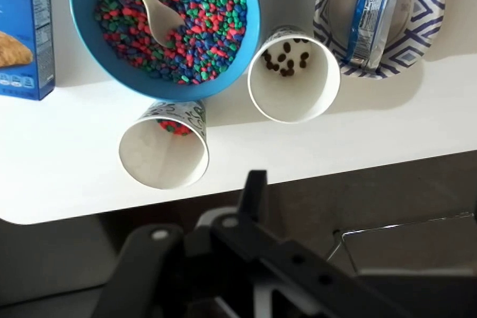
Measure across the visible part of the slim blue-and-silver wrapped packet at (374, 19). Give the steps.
Actual span ≈ 4.2 cm
Edges: (353, 15), (390, 23)
Span in the image = √((390 - 353)² + (23 - 15)²) = 38 px
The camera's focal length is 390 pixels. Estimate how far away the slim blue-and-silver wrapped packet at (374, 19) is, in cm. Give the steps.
Depth = focal length · actual span / span in the image = 390 · 4.2 / 38 = 43.1 cm
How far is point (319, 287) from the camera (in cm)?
8.3
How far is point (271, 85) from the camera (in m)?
0.440
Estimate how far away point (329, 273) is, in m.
0.088
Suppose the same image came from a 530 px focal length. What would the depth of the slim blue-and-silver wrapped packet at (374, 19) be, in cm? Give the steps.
Depth = focal length · actual span / span in the image = 530 · 4.2 / 38 = 58.6 cm
